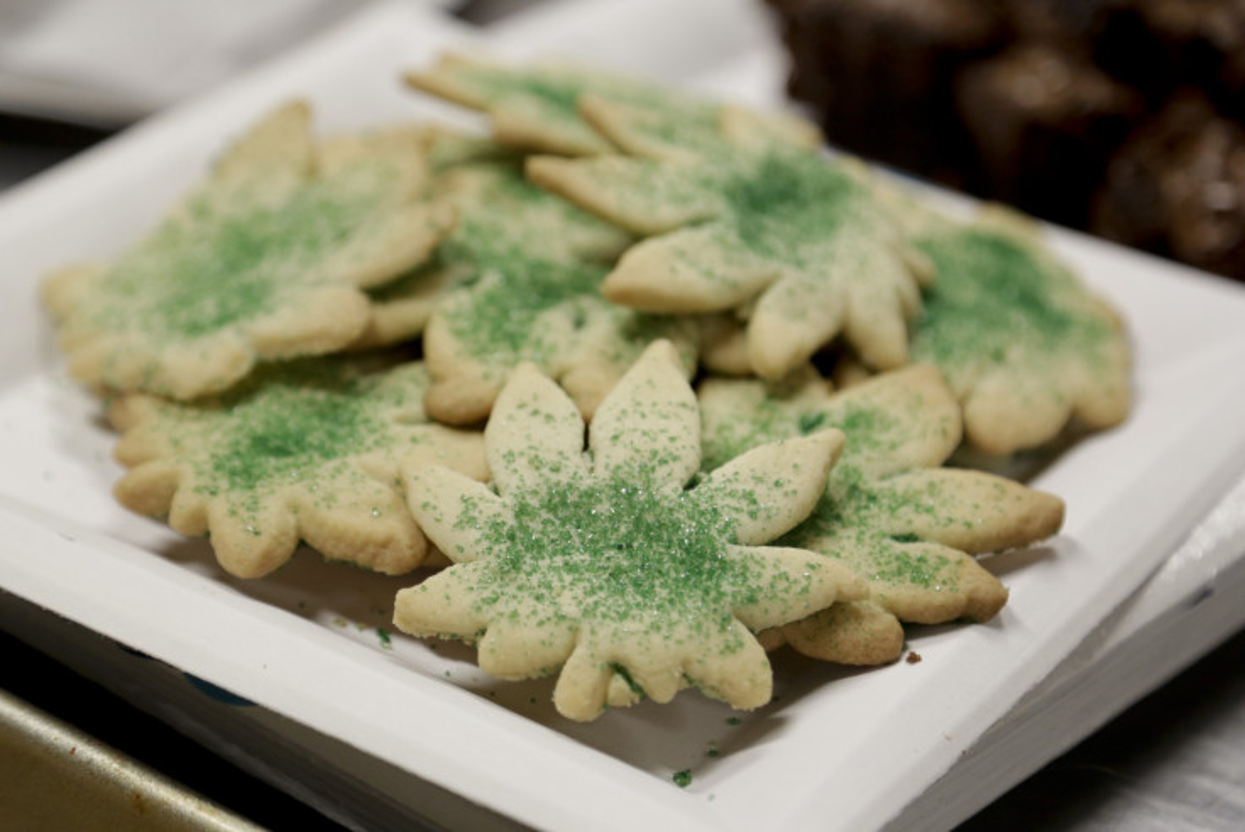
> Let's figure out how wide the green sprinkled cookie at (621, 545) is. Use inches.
3.1 inches
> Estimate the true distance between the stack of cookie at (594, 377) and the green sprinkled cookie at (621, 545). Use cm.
5.2 centimetres
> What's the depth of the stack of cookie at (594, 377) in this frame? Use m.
0.417 metres
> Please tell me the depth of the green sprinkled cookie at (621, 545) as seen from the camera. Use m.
0.376 metres
